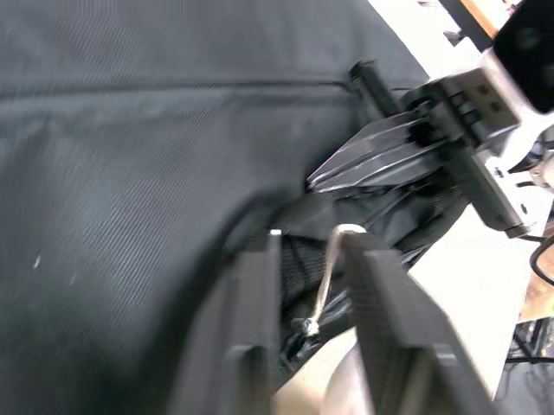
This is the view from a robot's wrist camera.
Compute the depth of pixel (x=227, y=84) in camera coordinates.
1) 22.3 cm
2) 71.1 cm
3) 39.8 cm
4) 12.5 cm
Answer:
4
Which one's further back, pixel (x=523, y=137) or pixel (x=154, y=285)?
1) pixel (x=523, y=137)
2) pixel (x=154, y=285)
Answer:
1
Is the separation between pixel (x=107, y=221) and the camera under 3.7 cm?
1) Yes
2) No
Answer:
2
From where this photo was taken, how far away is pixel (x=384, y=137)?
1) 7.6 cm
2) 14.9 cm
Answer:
2
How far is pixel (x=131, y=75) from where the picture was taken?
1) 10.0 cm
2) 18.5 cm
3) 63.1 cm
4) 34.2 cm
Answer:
1
